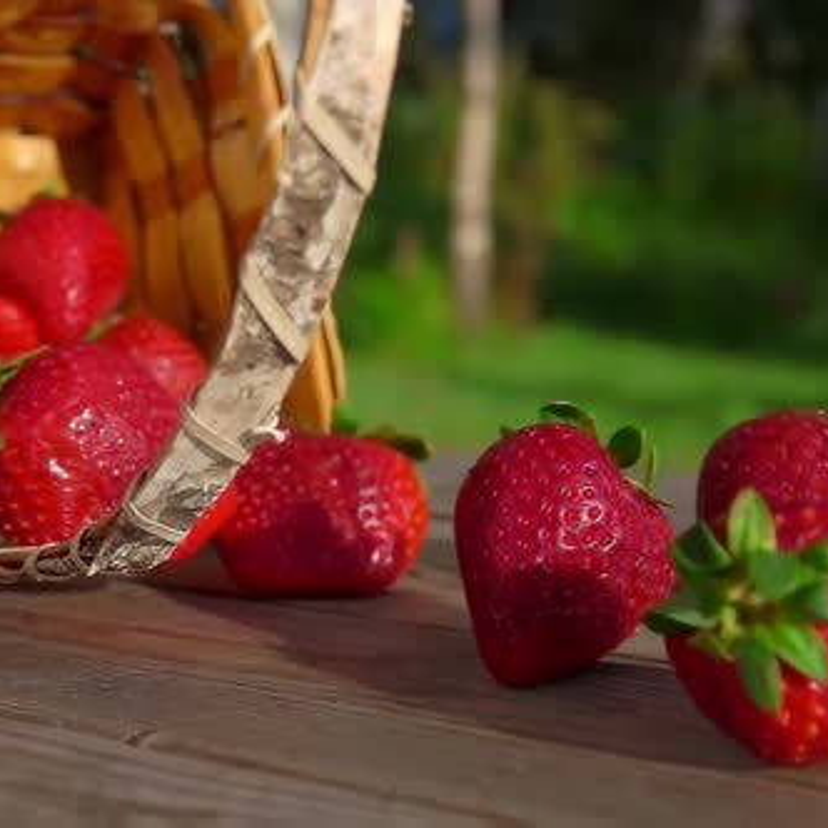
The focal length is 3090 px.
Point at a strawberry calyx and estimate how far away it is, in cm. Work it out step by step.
Position in the image: (754, 599)
Endpoints: (699, 524), (821, 682)
Apparent span = √((821 − 699)² + (682 − 524)²) = 200 px
Physical span ≈ 2.8 cm
Depth = focal length × physical span / apparent span = 3090 × 2.8 / 200 = 43.3 cm
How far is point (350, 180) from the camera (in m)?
0.44
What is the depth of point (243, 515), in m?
0.57
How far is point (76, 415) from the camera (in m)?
0.55
